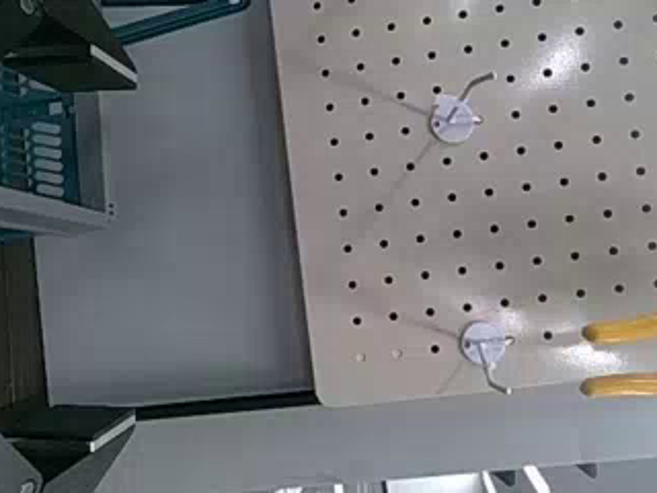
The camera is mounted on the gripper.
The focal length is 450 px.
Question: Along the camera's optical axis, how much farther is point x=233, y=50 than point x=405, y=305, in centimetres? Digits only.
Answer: 5.8

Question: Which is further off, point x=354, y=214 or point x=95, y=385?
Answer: point x=95, y=385

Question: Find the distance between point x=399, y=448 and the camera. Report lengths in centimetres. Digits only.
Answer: 37.5

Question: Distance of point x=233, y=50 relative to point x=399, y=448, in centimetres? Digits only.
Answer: 38.2

